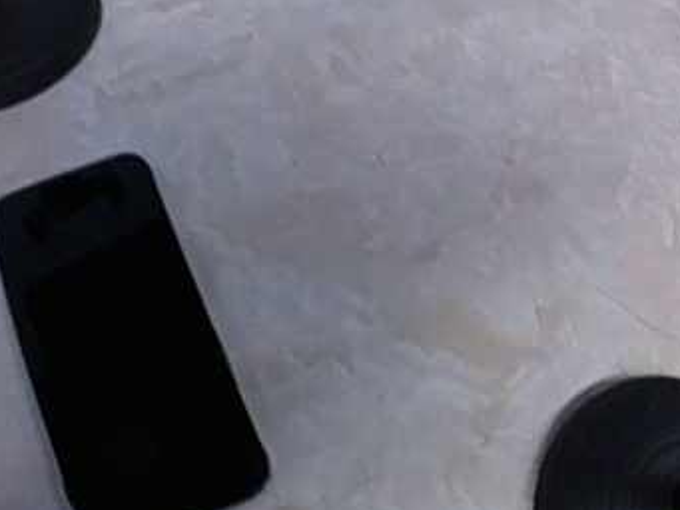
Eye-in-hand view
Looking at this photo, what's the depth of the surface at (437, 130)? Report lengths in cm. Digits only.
32
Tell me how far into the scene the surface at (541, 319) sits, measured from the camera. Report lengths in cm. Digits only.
28
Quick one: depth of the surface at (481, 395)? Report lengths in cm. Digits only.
26
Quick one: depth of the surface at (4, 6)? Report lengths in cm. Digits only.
30
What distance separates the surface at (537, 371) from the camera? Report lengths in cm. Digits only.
27
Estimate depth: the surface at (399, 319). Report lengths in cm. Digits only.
27
